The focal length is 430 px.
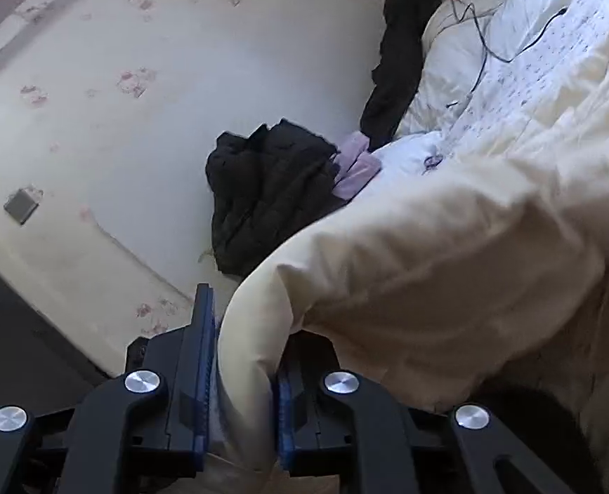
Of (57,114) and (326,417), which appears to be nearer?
(326,417)

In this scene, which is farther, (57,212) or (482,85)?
(57,212)

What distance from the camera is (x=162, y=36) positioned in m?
1.305

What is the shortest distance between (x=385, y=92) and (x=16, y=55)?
127.5 centimetres

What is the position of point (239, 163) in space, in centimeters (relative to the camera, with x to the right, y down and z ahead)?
(-16.2, -20.9, 105.5)

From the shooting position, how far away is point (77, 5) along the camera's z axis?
4.079 feet

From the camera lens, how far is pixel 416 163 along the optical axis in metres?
0.988

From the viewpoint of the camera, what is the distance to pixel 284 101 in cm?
138.5

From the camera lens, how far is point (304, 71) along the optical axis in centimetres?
142.0

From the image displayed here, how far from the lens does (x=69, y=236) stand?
1.146m

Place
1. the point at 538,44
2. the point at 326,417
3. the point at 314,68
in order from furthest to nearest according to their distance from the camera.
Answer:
the point at 314,68, the point at 538,44, the point at 326,417

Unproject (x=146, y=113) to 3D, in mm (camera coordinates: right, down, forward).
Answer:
(-495, -420, 1251)

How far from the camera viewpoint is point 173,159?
4.122ft

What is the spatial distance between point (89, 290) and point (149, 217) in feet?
0.941

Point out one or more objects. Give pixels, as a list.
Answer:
- cream quilted coat (480,238)

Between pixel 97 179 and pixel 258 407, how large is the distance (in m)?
1.275

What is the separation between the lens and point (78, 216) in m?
1.158

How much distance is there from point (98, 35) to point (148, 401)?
1550 mm
